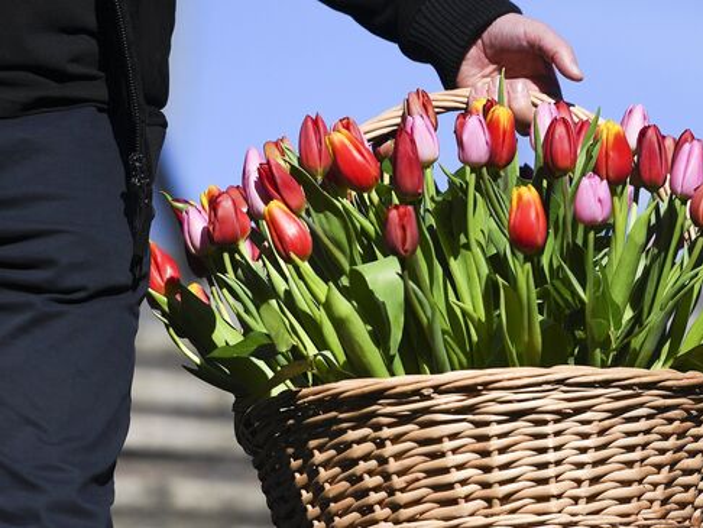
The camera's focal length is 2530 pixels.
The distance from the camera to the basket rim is 2.03 m.
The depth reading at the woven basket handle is 2.33 m.
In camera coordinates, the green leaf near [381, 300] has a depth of 2.08 m.
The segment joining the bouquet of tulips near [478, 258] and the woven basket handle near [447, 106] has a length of 0.24 m.
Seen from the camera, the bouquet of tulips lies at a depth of 2.13 m.
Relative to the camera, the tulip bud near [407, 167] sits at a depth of 2.09 m.
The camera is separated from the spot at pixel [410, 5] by 2.43 m.
